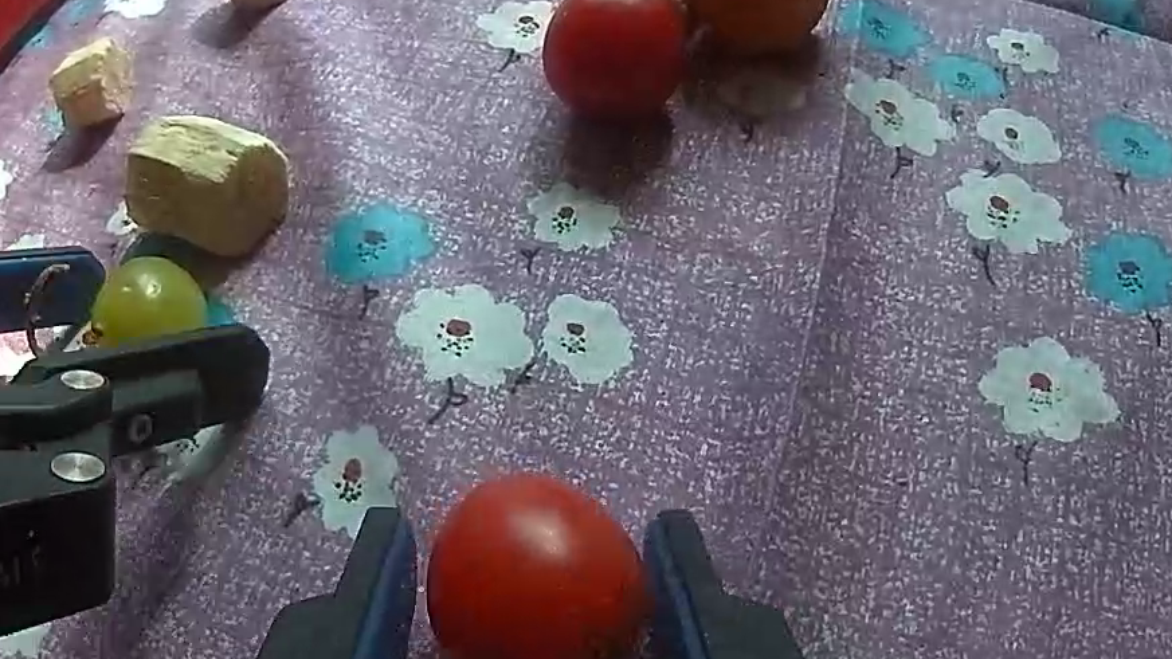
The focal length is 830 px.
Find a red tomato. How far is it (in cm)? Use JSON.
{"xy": [537, 587], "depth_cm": 10.1}
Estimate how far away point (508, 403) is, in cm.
14.9
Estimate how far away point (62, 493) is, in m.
0.082
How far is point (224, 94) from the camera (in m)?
0.224
